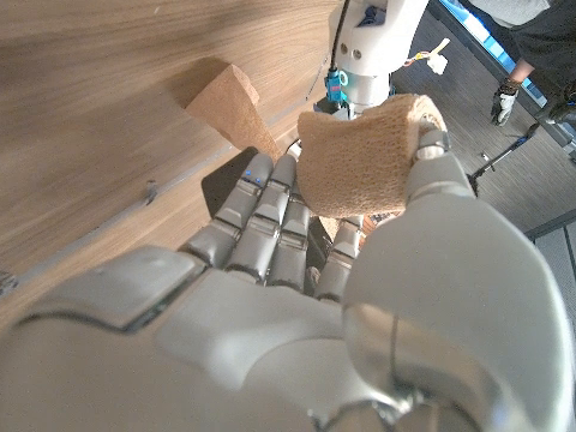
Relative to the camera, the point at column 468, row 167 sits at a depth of 174.9 centimeters.
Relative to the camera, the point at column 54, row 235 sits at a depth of 31.1 centimeters.
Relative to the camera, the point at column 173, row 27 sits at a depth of 24.7 centimeters.
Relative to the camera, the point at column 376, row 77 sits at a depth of 22.7 centimeters.
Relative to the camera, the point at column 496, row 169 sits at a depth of 164.1 centimeters.
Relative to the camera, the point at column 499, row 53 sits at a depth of 137.3 centimeters.
